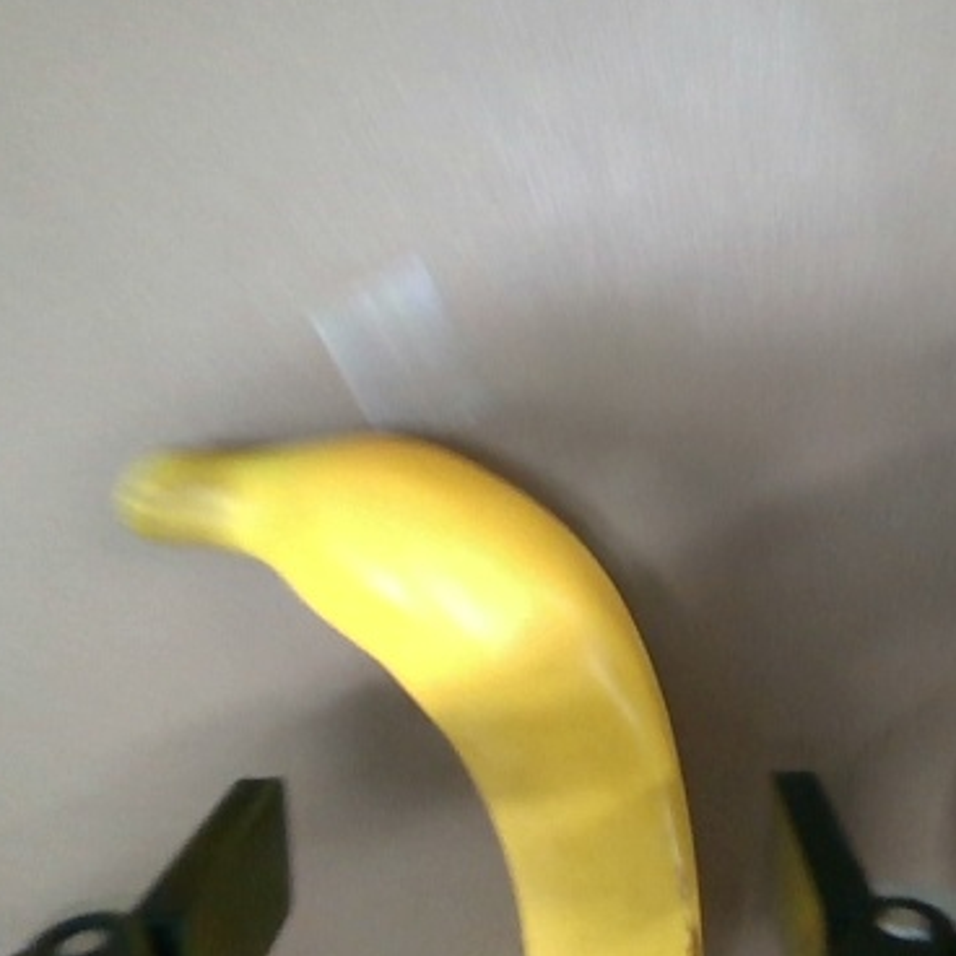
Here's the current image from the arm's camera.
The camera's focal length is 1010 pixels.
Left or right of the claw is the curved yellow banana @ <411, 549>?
left
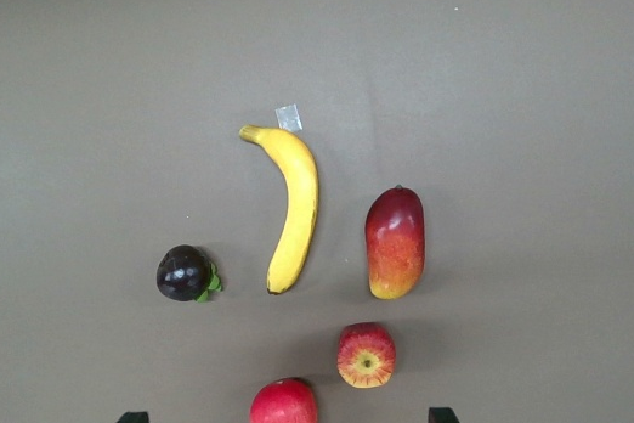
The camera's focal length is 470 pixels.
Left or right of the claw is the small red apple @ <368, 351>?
right
